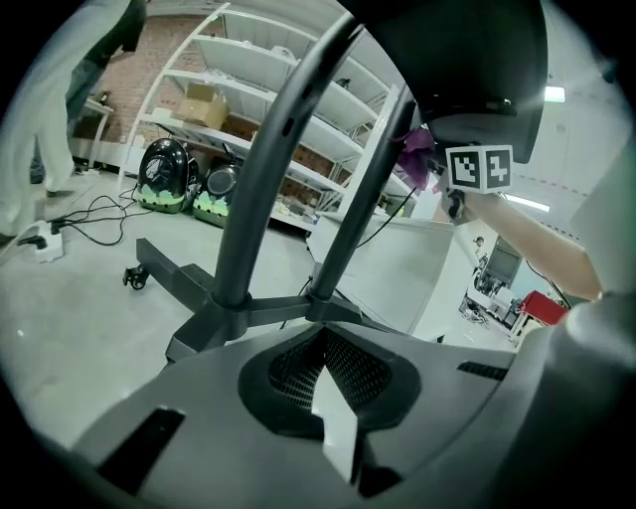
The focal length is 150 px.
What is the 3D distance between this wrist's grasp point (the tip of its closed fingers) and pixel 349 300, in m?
0.520

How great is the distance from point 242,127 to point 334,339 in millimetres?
2004

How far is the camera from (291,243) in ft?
3.969

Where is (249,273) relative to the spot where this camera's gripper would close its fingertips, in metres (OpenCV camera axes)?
(-0.101, -0.024, 0.079)

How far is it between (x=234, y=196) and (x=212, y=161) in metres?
1.485

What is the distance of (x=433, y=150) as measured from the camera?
9.09 inches

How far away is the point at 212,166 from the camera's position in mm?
1122

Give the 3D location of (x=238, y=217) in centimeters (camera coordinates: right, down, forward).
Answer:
(-9.1, -3.8, 15.3)

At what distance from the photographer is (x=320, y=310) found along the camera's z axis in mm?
319

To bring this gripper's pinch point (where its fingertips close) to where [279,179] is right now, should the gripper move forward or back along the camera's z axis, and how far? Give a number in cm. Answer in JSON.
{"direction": "forward", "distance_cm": 4.8}

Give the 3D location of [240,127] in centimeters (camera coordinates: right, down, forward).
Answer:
(-85.3, -134.1, 124.3)

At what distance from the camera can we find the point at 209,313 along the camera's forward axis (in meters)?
0.161

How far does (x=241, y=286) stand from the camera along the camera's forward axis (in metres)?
0.185

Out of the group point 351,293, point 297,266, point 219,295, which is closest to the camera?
point 219,295

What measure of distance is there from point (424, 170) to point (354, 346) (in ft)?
1.190

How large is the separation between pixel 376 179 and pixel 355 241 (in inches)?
4.99

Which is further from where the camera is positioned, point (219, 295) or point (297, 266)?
point (297, 266)

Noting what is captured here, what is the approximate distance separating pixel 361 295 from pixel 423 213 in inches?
78.50

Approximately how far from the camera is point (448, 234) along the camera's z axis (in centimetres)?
33.9

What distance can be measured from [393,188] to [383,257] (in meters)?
1.654

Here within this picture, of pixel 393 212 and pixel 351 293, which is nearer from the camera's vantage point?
pixel 351 293

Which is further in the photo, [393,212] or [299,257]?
[393,212]

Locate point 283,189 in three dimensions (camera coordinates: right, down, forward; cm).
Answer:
(-43.0, -73.8, 167.8)

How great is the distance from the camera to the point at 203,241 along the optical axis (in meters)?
0.588

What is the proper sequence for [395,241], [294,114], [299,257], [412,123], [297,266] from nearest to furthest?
[294,114]
[412,123]
[395,241]
[297,266]
[299,257]

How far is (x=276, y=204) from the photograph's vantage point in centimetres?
126.8

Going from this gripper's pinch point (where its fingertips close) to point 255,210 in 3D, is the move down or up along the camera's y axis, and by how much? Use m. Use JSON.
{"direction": "up", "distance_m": 0.099}
